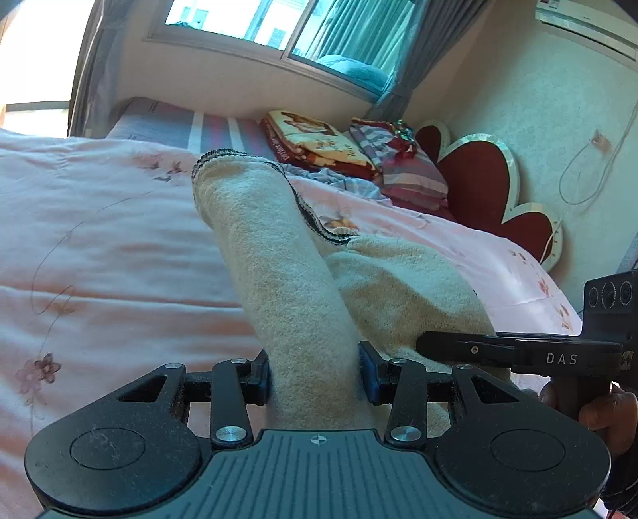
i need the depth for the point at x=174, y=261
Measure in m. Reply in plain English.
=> The estimated depth of the point at x=174, y=261 from the camera is 0.261 m.
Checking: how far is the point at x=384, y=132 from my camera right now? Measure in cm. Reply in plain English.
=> The z-distance from the camera to the point at x=384, y=132 is 155.9 cm.
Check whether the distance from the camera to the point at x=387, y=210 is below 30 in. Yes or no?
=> Yes.
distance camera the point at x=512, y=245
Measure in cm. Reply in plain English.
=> The range from the camera to the point at x=512, y=245 is 91.1 cm.
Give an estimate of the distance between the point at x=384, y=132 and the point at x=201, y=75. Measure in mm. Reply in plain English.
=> In the real scene, the point at x=384, y=132 and the point at x=201, y=75 are separated by 1105 mm, point to point.
